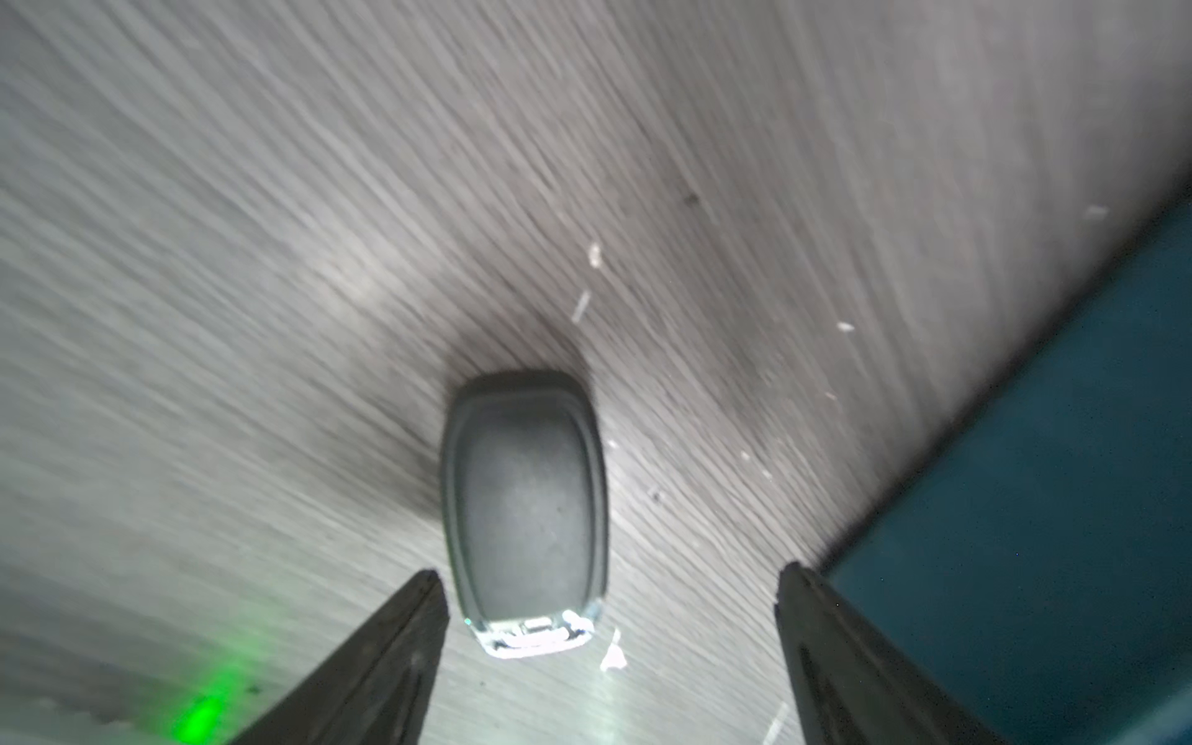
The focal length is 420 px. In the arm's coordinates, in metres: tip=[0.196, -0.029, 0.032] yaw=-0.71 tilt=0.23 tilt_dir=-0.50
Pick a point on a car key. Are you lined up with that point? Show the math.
Car key: at (525, 509)
Where the gripper would land: (603, 587)
Gap right in the picture: about -0.016 m
Gap up in the picture: about 0.022 m
Picture right, in the arm's axes = (cos(yaw), sin(yaw)) = (cos(-0.71), sin(-0.71)) = (0.758, -0.652)
Picture up, in the arm's axes = (-sin(yaw), cos(yaw)) = (0.652, 0.758)
Move = gap right * picture right + gap up * picture up = -0.016 * (0.758, -0.652) + 0.022 * (0.652, 0.758) = (0.002, 0.027) m
New position = tip + move = (0.196, -0.029) + (0.002, 0.027) = (0.198, -0.002) m
Distance to move = sqrt(0.002^2 + 0.027^2) = 0.027 m
Lined up (within 0.02 m)? 0.027 >= 0.02, so no
